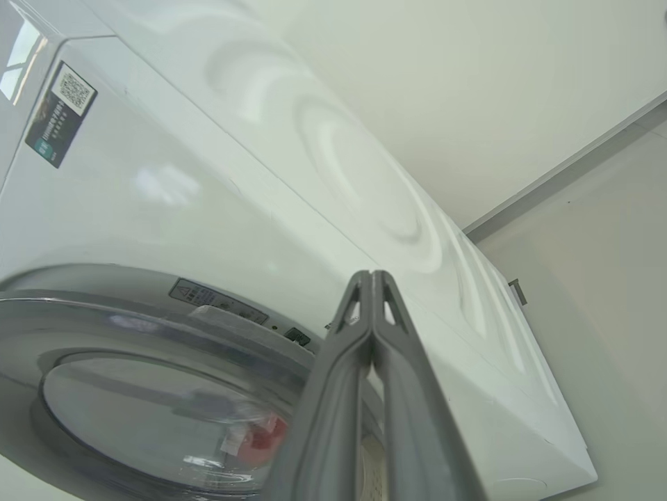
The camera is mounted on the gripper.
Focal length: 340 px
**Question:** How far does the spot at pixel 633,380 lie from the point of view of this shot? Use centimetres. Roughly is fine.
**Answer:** 44 cm

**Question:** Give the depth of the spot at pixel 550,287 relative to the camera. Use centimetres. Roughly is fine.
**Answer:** 66 cm

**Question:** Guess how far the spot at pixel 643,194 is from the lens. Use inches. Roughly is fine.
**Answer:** 25 in

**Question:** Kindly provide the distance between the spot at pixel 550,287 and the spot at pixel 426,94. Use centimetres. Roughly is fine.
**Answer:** 46 cm

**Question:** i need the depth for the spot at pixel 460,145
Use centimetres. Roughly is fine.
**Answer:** 76 cm

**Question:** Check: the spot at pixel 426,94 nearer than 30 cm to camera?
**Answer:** No

